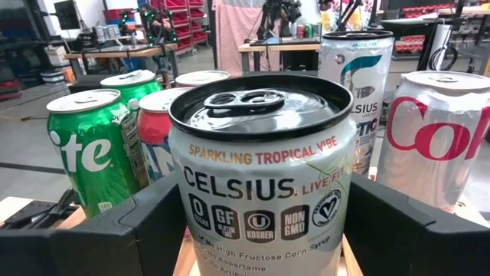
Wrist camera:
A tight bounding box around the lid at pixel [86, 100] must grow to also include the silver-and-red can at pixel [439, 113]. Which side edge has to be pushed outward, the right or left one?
right
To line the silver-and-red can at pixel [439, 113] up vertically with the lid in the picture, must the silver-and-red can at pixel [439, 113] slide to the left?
yes
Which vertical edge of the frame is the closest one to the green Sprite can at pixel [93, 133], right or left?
left
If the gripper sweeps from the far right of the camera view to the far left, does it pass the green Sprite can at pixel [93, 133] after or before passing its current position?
after
